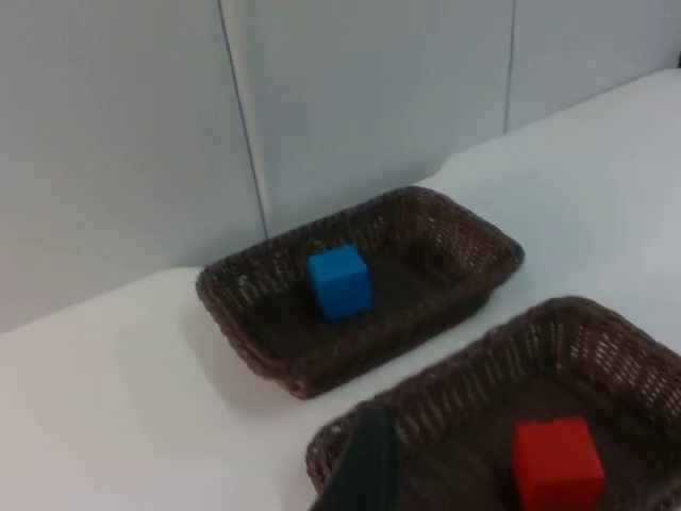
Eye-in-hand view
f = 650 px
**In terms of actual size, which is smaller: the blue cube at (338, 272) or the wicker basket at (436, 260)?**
blue cube

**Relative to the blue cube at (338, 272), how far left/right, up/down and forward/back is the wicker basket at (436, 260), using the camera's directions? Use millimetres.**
right by 108, up by 12 and forward by 90

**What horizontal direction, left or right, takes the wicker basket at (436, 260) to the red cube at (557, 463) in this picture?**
right

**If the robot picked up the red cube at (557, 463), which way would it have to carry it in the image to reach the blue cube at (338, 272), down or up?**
up

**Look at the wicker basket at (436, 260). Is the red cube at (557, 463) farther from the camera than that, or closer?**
closer

